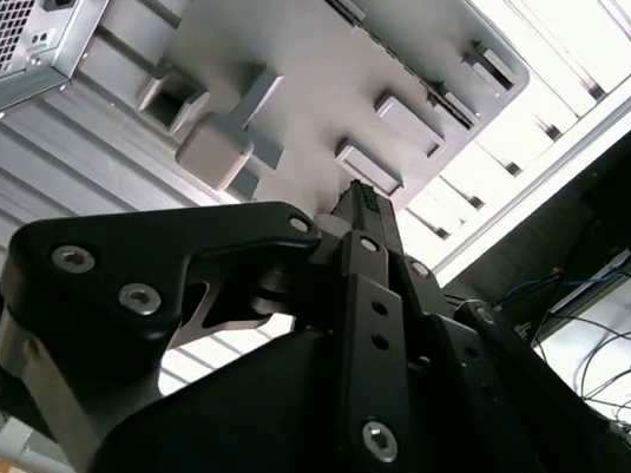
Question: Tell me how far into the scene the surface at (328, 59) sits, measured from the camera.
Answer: Approx. 33.2 cm

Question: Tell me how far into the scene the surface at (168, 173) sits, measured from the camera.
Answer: Approx. 39.4 cm

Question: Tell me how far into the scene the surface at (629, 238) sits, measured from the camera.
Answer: Approx. 108.8 cm

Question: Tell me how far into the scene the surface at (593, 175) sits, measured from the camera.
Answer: Approx. 124.1 cm

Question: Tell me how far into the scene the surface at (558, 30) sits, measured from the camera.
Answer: Approx. 31.7 cm

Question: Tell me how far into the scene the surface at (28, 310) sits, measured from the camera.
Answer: Approx. 7.3 cm

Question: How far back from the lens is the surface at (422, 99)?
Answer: Approx. 34.2 cm

